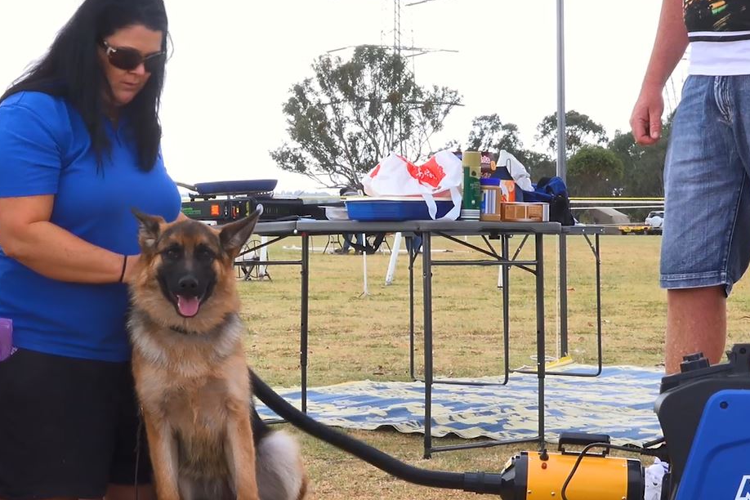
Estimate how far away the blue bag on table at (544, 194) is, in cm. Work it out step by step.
Endpoints: (553, 176), (567, 226)
Real size ≈ 30.2 cm
Size in pixels = √((567 − 553)² + (226 − 176)²) = 52 px
Focal length ≈ 1050 px
Distance from the camera = focal length × real size ÷ size in pixels = 1050 × 30.2 ÷ 52 = 609.8 cm
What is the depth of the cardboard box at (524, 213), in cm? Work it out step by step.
Endpoints: (500, 211), (548, 212)
Real size ≈ 24.0 cm
Size in pixels = √((548 − 500)² + (212 − 211)²) = 48 px
Distance from the camera = focal length × real size ÷ size in pixels = 1050 × 24.0 ÷ 48 = 525.0 cm
